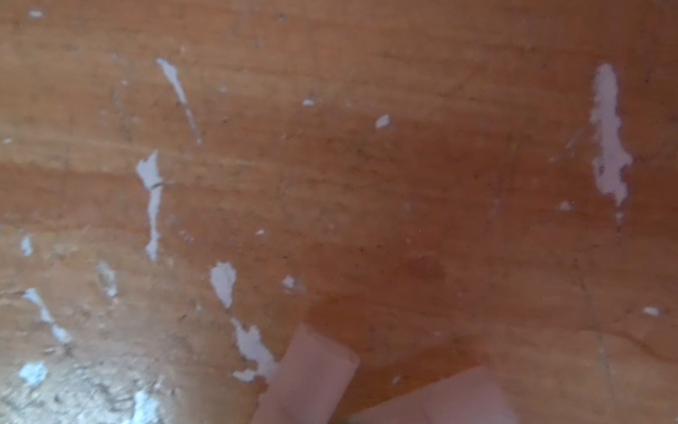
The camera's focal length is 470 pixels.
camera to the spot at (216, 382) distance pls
I'd estimate 10.7 cm.

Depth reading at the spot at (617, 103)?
Roughly 11.6 cm.

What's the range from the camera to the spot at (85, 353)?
Looks like 10.2 cm.

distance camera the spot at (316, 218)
Roughly 10.8 cm.

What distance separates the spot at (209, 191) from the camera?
Depth: 10.4 cm.

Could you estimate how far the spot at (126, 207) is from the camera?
I'd estimate 10.1 cm.

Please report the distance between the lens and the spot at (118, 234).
Maybe 10.2 cm.

